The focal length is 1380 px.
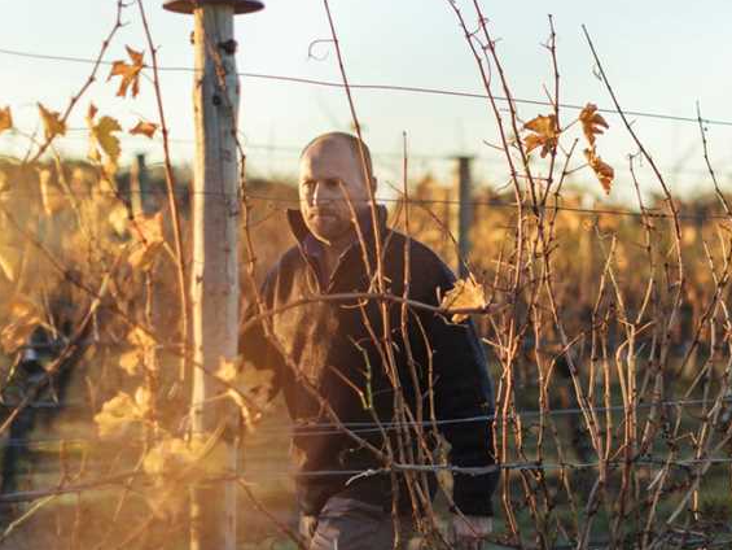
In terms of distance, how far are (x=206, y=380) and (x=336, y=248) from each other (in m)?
0.77

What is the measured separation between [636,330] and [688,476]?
0.43 metres

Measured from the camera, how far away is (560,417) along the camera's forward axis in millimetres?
10245

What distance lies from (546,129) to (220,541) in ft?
3.77

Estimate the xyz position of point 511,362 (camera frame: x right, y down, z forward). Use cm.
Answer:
(31, 19, 296)

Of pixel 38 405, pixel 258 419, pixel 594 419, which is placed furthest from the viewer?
pixel 38 405

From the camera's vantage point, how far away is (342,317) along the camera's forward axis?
3.44 metres

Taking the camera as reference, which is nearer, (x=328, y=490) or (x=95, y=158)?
(x=95, y=158)

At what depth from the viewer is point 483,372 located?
3410 millimetres

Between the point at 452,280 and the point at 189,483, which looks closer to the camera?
the point at 189,483

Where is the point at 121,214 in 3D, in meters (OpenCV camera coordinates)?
(-0.51, -0.13, 2.90)

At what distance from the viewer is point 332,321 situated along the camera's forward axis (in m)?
3.44

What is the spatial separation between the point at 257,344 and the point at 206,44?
91 cm

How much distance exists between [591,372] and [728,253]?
457 mm

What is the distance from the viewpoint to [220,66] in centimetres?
304

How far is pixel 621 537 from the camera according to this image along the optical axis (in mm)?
3174

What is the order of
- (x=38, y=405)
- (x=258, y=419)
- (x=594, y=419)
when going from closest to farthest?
(x=258, y=419), (x=594, y=419), (x=38, y=405)

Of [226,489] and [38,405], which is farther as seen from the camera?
[38,405]

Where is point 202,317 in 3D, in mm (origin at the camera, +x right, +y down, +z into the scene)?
(-350, 91, 2970)

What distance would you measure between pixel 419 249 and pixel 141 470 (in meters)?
1.11

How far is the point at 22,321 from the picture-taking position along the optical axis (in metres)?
2.60

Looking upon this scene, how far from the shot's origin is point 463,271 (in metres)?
8.13

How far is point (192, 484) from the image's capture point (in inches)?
104
